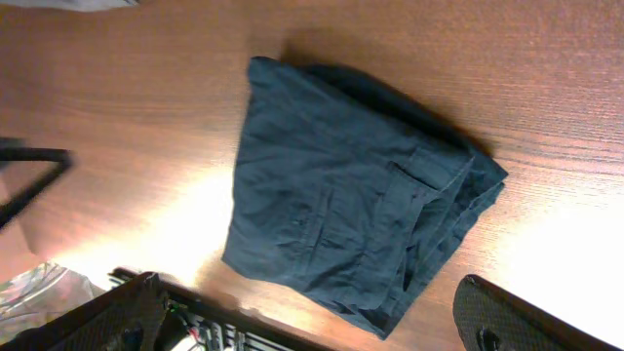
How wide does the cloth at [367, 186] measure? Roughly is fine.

10 inches

